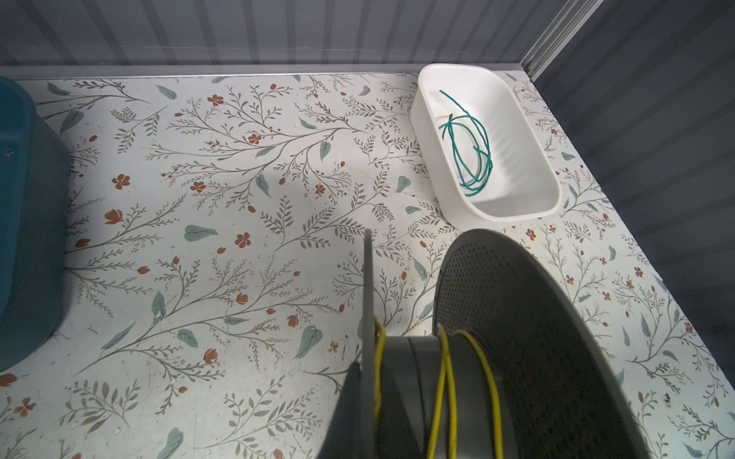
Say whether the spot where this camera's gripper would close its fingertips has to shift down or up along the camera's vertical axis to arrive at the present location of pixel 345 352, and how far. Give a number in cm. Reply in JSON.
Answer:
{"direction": "down", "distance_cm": 7.0}

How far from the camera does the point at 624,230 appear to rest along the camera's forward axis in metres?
0.444

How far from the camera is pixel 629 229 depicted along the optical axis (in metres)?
0.497

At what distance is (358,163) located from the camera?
364mm

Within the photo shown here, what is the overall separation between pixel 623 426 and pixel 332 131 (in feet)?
1.234

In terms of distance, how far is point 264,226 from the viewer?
299 mm

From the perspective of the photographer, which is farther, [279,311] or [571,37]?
[571,37]

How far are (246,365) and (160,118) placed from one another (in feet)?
0.969

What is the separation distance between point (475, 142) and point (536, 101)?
218 mm

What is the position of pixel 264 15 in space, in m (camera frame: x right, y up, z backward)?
(-0.145, 0.280, -0.360)

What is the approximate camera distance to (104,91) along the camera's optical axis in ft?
1.027

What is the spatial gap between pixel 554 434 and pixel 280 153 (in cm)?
34.8

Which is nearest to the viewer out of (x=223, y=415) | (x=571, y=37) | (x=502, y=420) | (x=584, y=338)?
(x=584, y=338)

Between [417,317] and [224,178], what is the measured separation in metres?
0.276

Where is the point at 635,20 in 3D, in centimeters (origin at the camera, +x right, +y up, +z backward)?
(45.6, 33.4, -44.0)

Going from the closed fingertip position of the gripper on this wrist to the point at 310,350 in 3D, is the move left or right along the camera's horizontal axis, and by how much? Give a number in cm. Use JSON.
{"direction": "left", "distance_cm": 5.8}

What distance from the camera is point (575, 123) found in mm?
551

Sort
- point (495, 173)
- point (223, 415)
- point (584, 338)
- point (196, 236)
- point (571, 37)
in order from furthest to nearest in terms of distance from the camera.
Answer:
point (571, 37)
point (495, 173)
point (196, 236)
point (223, 415)
point (584, 338)

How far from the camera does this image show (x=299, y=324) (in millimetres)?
269

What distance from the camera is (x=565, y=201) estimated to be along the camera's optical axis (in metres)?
0.436

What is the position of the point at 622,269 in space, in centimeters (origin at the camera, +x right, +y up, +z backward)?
(40.3, -5.9, -40.8)

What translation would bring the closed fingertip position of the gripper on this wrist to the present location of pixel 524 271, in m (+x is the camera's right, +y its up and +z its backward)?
(0.064, 0.035, -0.010)

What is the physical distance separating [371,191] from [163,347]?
0.269 meters

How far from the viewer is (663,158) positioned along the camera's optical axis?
438mm

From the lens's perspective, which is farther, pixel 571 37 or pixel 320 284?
pixel 571 37

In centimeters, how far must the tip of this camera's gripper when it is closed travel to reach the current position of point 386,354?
2.8
